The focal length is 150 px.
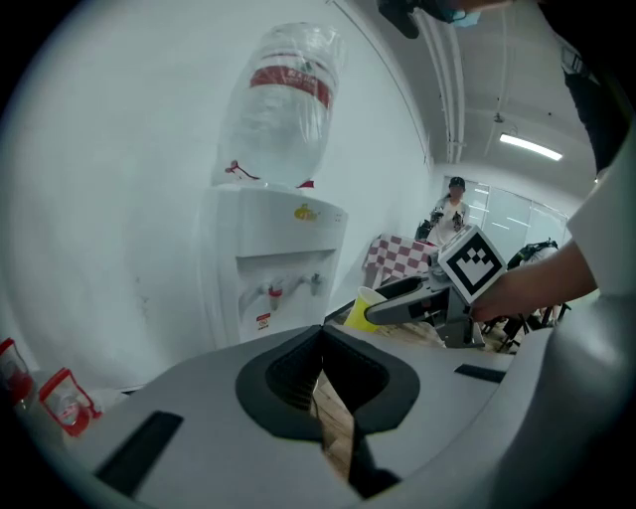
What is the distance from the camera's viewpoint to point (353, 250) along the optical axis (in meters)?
1.008

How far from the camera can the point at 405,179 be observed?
136.5 cm

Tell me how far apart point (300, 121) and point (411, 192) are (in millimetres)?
1922

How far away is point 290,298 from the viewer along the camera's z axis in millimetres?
355

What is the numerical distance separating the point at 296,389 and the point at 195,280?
0.492 meters

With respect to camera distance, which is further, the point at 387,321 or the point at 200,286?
the point at 200,286

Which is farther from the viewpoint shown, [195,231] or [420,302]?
[195,231]

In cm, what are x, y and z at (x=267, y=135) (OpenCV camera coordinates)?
(-9.5, -22.1, 22.8)

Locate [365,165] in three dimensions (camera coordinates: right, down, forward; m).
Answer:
(0.279, -0.539, 0.807)

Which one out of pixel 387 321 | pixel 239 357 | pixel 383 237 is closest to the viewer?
pixel 239 357

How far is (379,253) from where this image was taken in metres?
1.152

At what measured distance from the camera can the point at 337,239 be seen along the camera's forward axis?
0.358 meters

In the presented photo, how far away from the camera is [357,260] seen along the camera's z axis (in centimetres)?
110.7

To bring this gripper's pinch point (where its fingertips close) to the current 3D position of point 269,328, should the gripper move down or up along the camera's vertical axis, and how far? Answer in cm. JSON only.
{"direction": "down", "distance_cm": 12.5}

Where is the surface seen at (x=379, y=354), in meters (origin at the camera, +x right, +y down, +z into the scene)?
(0.031, 0.051, 0.066)

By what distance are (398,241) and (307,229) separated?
98.2 centimetres

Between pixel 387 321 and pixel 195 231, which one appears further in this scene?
pixel 195 231

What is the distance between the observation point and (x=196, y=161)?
290 millimetres

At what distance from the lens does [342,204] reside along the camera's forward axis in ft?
2.539

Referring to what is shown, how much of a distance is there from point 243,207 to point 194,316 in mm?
489

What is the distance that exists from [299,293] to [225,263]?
0.219 m

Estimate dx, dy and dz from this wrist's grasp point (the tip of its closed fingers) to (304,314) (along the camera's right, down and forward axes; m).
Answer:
(-0.049, 0.120, 0.304)

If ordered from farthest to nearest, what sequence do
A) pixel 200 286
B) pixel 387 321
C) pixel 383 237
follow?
pixel 383 237 → pixel 200 286 → pixel 387 321

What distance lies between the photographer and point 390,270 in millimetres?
1091

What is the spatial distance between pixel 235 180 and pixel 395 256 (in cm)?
110.2

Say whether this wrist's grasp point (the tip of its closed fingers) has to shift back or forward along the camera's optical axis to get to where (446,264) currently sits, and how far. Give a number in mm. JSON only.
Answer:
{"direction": "forward", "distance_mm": 27}

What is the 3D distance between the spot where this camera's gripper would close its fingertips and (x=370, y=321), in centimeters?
12.0
